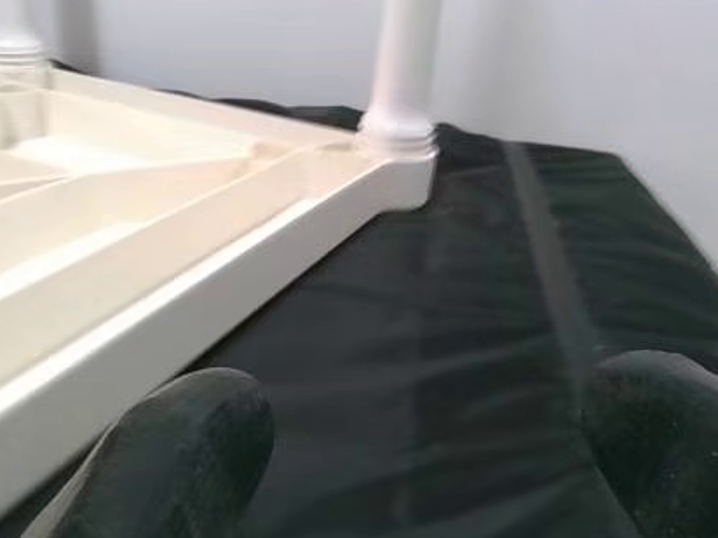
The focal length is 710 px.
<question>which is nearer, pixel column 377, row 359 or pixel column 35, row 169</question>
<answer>pixel column 377, row 359</answer>
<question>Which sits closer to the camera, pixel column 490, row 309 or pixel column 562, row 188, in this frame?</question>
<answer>pixel column 490, row 309</answer>
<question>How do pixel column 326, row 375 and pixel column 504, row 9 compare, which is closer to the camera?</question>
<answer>pixel column 326, row 375</answer>
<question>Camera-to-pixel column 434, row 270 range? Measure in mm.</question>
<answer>360</answer>
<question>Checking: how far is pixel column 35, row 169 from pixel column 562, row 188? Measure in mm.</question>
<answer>342</answer>
